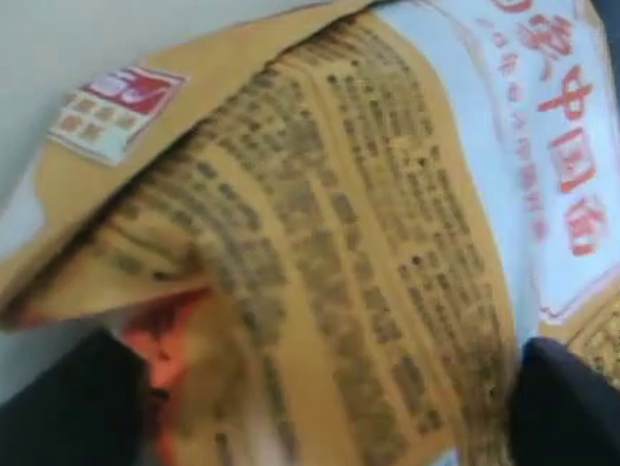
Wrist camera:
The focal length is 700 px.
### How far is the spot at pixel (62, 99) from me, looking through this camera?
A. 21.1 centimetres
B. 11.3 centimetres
B

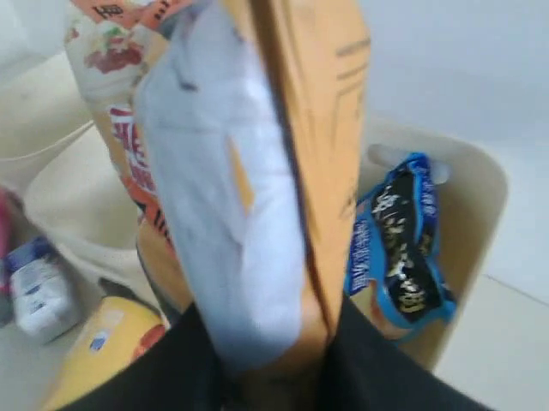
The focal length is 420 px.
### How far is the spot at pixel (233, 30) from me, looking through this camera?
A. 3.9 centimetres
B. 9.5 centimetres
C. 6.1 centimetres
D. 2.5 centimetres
C

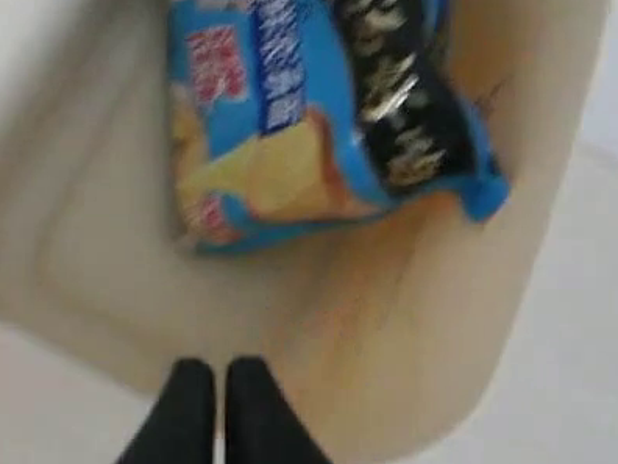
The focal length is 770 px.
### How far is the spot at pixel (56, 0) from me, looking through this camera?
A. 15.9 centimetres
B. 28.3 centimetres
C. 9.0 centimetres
B

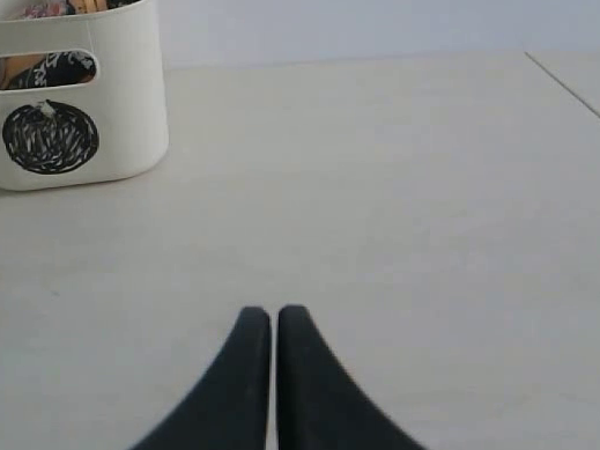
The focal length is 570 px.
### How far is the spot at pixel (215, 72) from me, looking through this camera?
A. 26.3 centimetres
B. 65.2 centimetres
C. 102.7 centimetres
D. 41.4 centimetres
B

